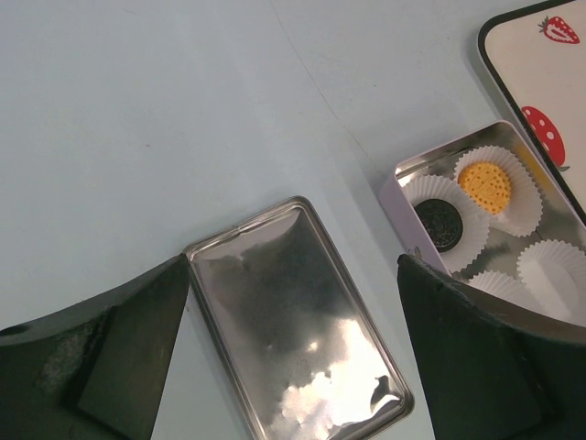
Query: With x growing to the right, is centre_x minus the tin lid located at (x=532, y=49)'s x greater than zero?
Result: no
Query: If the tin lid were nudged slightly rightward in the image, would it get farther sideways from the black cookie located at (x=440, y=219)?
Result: yes
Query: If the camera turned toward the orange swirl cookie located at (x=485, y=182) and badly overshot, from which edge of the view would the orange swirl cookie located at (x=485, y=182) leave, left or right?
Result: left
